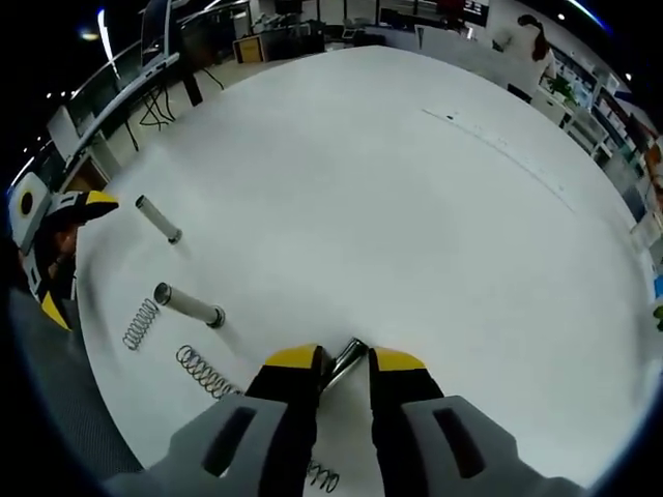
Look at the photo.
What's the spatial distance between the spot at (254, 321) and the pin seen at (350, 353) (cm)? Number only.
6.7

Could you estimate how far the pin seen at (350, 353) is from the camera (cm)? Number only.
12.0

Distance between the spot at (426, 174) and the spot at (471, 236) please
[cm] Number only.
7.7

